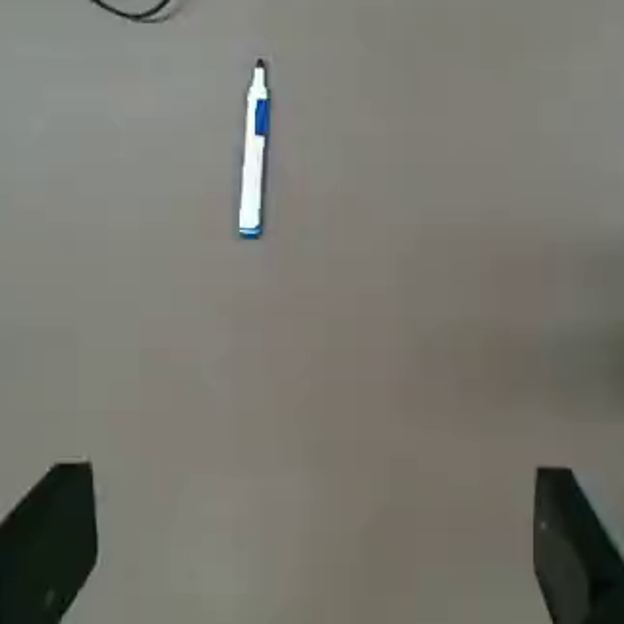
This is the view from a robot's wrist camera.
To point straight at the marker at 259,97, the robot's hand shifts in its camera picture up.
The axial distance from the jaws to the marker at 259,97 is 17.0 in.
Relative to the gripper, the marker at 259,97 is on the left.
